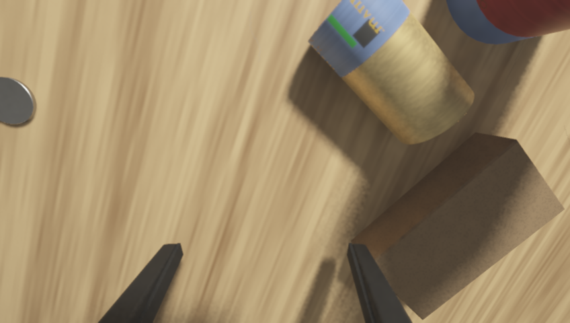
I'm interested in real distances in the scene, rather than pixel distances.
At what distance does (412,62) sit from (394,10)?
1.8cm

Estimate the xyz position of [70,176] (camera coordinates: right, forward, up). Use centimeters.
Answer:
(-10.4, 12.2, -0.7)

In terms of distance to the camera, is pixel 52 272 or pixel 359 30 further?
pixel 52 272

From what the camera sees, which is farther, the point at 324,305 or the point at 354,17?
the point at 324,305

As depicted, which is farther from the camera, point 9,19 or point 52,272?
point 52,272

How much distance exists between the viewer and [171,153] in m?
0.122

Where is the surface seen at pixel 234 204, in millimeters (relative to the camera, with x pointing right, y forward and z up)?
(-26, 131, -22)

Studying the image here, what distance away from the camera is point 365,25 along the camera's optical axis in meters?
0.084

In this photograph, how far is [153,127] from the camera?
11.9 centimetres

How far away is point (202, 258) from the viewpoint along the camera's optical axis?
0.138 m

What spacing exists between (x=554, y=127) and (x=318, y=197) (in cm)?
13.0

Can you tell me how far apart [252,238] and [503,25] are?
147mm

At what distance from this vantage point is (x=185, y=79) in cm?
11.4

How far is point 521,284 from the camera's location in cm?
15.8

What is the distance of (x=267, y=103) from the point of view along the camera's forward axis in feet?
0.392

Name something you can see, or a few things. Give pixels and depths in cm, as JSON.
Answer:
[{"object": "coin", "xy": [15, 101], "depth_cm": 11.0}, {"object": "battery", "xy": [393, 67], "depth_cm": 8.8}, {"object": "box", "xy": [459, 221], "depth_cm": 11.6}]

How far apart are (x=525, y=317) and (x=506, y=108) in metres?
0.142

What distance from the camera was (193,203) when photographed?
0.129 meters
